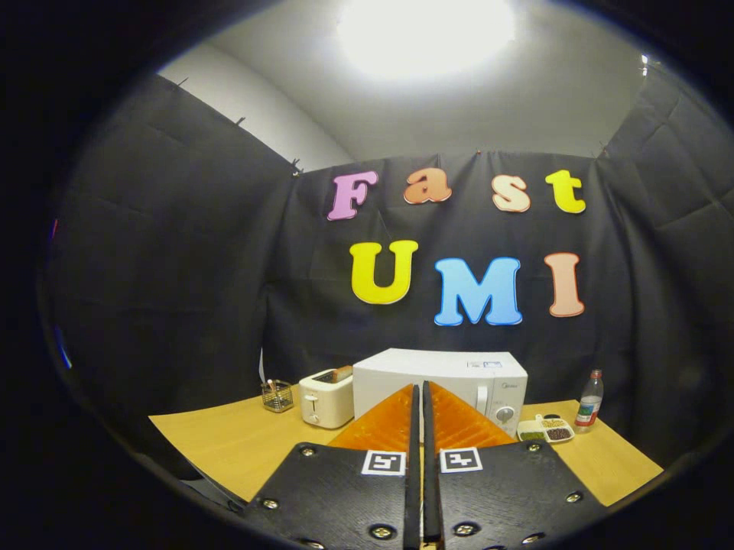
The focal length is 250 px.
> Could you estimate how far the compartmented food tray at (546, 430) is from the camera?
roughly 0.384 meters
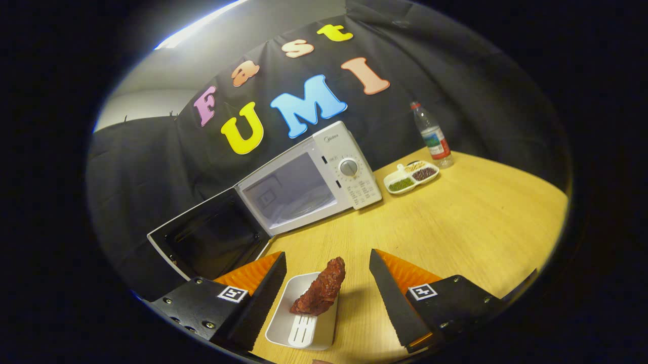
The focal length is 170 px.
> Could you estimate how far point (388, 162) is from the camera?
roughly 0.744 meters
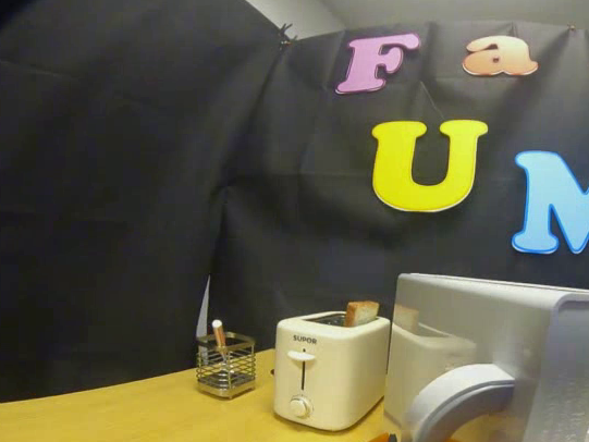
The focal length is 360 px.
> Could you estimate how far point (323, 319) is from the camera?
roughly 0.499 meters
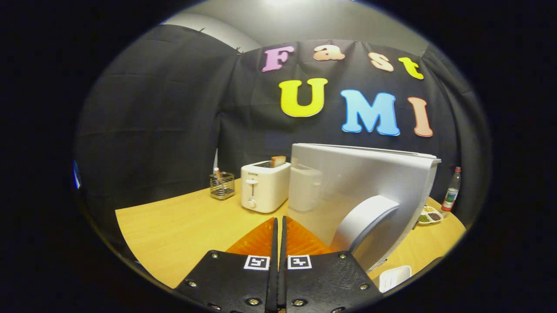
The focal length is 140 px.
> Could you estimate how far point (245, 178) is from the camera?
roughly 0.397 meters
